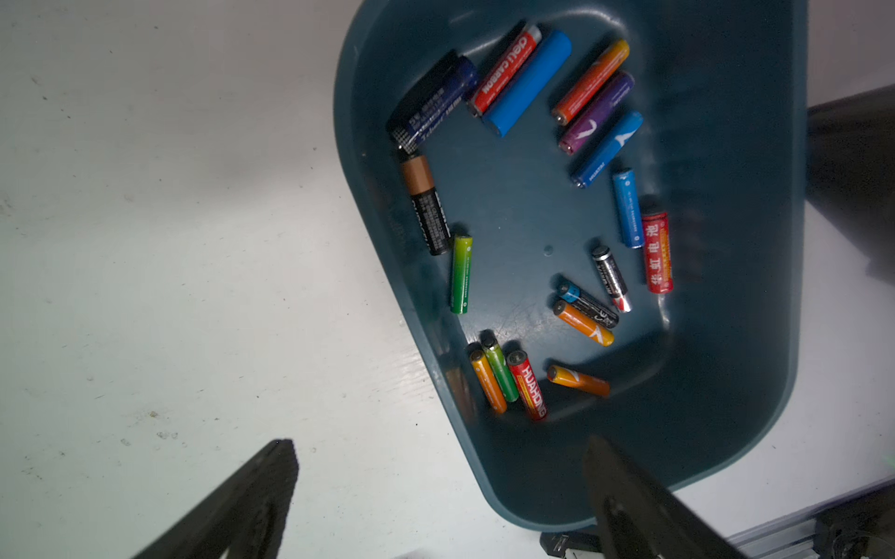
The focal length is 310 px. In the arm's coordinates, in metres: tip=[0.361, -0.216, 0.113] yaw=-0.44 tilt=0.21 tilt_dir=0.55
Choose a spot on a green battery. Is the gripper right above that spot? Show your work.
Green battery: at (461, 241)
Spot straight below the gripper: (433, 379)
Offset right in the picture ≈ 0.021 m
Offset up in the picture ≈ 0.044 m
Picture right, in the arm's axes = (cos(yaw), sin(yaw)) = (cos(-0.44), sin(-0.44)) = (0.905, -0.426)
Picture up, in the arm's axes = (-sin(yaw), cos(yaw)) = (0.426, 0.905)
Move = offset right * picture right + offset up * picture up = 0.021 * (0.905, -0.426) + 0.044 * (0.426, 0.905) = (0.038, 0.031) m
New position = tip + move = (0.361, -0.216) + (0.038, 0.031) = (0.399, -0.185) m
Distance to move = sqrt(0.038^2 + 0.031^2) = 0.049 m
Lined up (within 0.02 m)? 0.049 >= 0.02, so no
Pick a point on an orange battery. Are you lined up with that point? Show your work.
Orange battery: at (616, 53)
Spot straight below the gripper: (433, 379)
Offset right in the picture ≈ 0.096 m
Offset up in the picture ≈ 0.129 m
Picture right, in the arm's axes = (cos(yaw), sin(yaw)) = (cos(-0.44), sin(-0.44)) = (0.905, -0.426)
Picture up, in the arm's axes = (-sin(yaw), cos(yaw)) = (0.426, 0.905)
Move = offset right * picture right + offset up * picture up = 0.096 * (0.905, -0.426) + 0.129 * (0.426, 0.905) = (0.142, 0.076) m
New position = tip + move = (0.361, -0.216) + (0.142, 0.076) = (0.503, -0.140) m
Distance to move = sqrt(0.142^2 + 0.076^2) = 0.161 m
Lined up (within 0.02 m)? 0.161 >= 0.02, so no
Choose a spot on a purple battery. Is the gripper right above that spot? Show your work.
Purple battery: at (595, 115)
Spot straight below the gripper: (433, 379)
Offset right in the picture ≈ 0.088 m
Offset up in the picture ≈ 0.103 m
Picture right, in the arm's axes = (cos(yaw), sin(yaw)) = (cos(-0.44), sin(-0.44)) = (0.905, -0.426)
Picture up, in the arm's axes = (-sin(yaw), cos(yaw)) = (0.426, 0.905)
Move = offset right * picture right + offset up * picture up = 0.088 * (0.905, -0.426) + 0.103 * (0.426, 0.905) = (0.124, 0.056) m
New position = tip + move = (0.361, -0.216) + (0.124, 0.056) = (0.485, -0.160) m
Distance to move = sqrt(0.124^2 + 0.056^2) = 0.136 m
Lined up (within 0.02 m)? 0.136 >= 0.02, so no
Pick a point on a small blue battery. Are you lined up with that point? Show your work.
Small blue battery: at (554, 51)
Spot straight below the gripper: (433, 379)
Offset right in the picture ≈ 0.063 m
Offset up in the picture ≈ 0.128 m
Picture right, in the arm's axes = (cos(yaw), sin(yaw)) = (cos(-0.44), sin(-0.44)) = (0.905, -0.426)
Picture up, in the arm's axes = (-sin(yaw), cos(yaw)) = (0.426, 0.905)
Move = offset right * picture right + offset up * picture up = 0.063 * (0.905, -0.426) + 0.128 * (0.426, 0.905) = (0.112, 0.089) m
New position = tip + move = (0.361, -0.216) + (0.112, 0.089) = (0.473, -0.127) m
Distance to move = sqrt(0.112^2 + 0.089^2) = 0.143 m
Lined up (within 0.02 m)? 0.143 >= 0.02, so no
